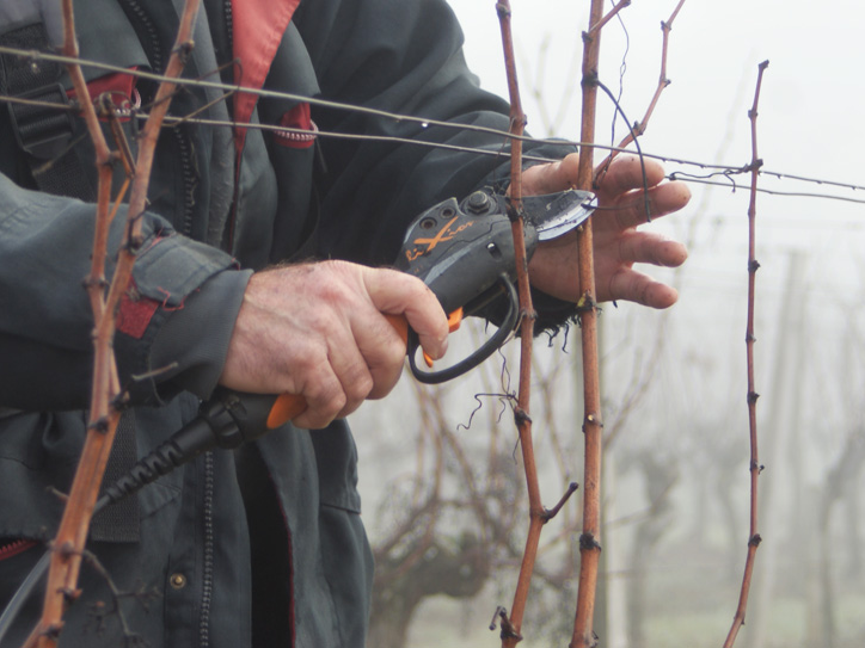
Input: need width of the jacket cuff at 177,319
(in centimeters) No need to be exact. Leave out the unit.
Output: 6
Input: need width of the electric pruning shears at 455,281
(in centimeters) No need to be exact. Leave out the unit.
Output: 10
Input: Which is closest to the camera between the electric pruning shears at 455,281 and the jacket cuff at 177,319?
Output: jacket cuff
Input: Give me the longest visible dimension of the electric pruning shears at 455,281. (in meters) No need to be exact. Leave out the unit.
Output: 0.28
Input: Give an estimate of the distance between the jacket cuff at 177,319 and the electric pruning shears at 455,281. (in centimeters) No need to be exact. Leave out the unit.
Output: 24
